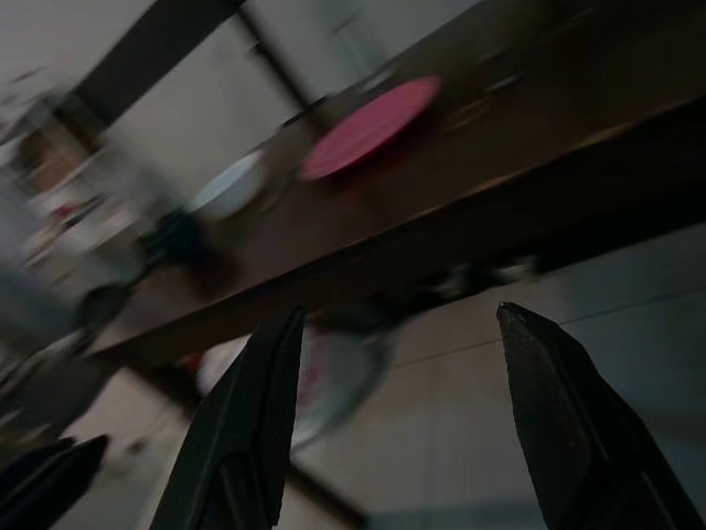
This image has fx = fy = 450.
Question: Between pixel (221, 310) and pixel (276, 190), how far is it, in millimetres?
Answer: 232 mm or so.

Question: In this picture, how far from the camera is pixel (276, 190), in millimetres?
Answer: 696 mm, roughly.

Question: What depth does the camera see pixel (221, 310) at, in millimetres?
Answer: Looks like 539 mm.

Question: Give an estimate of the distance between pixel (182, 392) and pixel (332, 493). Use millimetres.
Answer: 430 mm or so.

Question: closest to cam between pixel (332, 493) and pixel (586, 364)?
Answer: The nearer one is pixel (586, 364).

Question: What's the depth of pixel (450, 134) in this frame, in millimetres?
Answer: It's 450 mm away.

